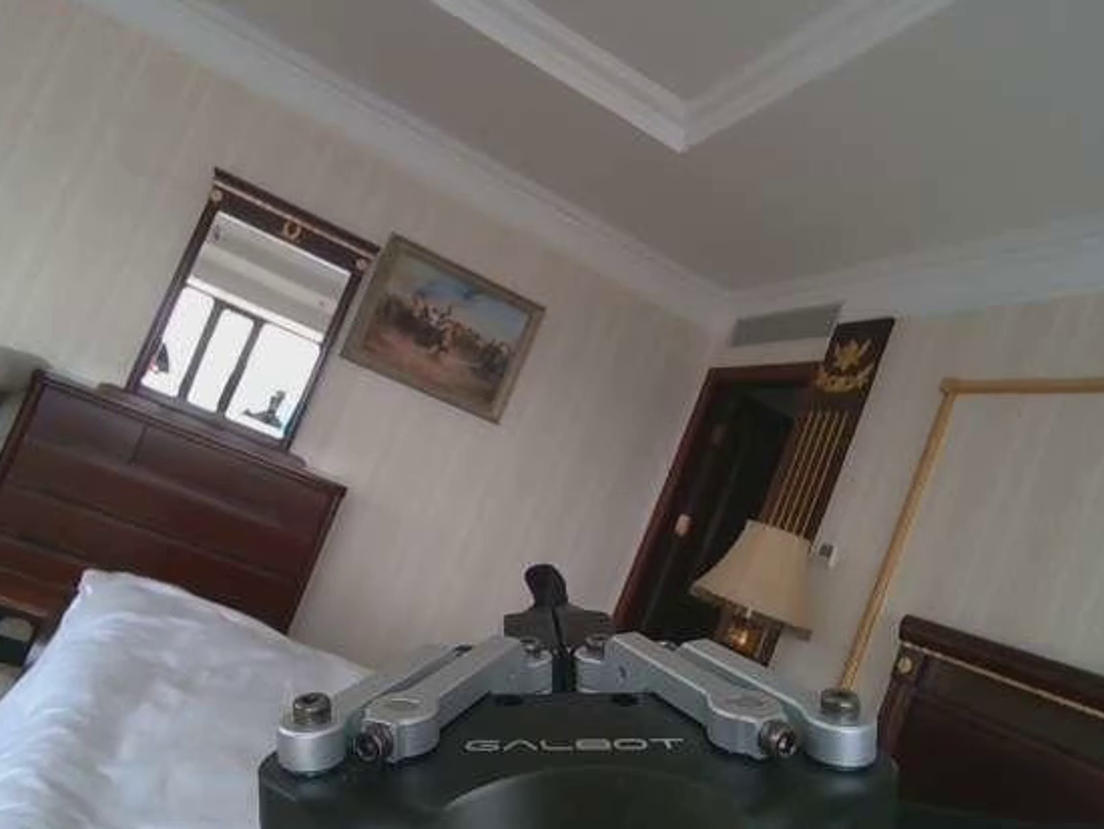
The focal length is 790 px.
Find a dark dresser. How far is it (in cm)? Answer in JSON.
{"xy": [113, 482], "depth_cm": 283.4}
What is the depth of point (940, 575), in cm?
242.8
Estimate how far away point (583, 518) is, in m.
3.99
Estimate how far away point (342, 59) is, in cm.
326.7
